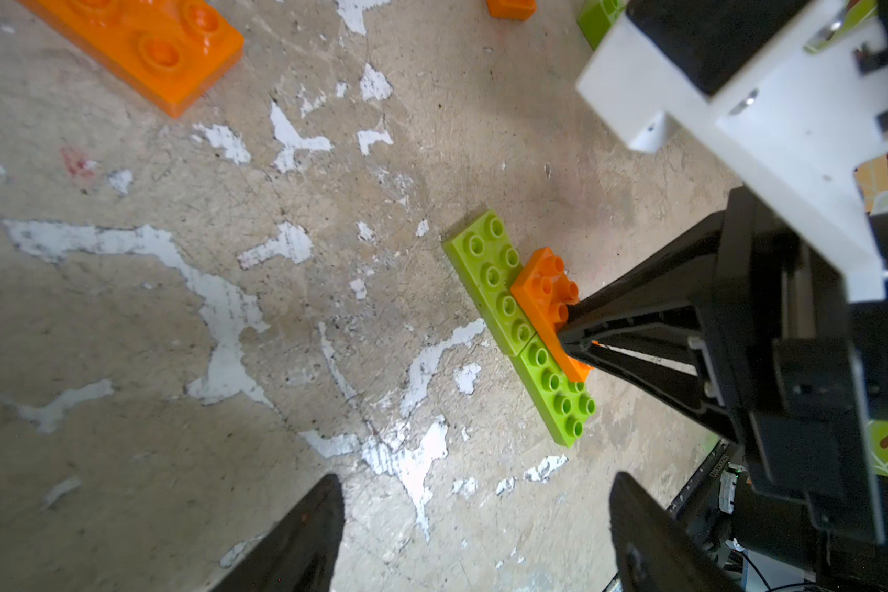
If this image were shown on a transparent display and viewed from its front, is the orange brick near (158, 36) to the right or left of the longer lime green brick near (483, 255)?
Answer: left
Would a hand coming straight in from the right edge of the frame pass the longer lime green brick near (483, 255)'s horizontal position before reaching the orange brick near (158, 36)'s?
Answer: yes
